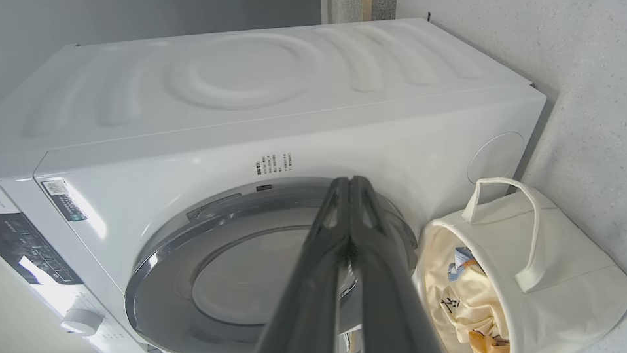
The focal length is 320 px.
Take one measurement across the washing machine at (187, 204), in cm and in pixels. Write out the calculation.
Physical size: about 80.4 cm
Edges: (62, 325), (378, 21)
Size in the image = sqrt((378 - 62)^2 + (325 - 21)^2) = 438 px
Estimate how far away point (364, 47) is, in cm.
61.5
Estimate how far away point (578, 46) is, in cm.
47.0
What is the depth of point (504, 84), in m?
0.521
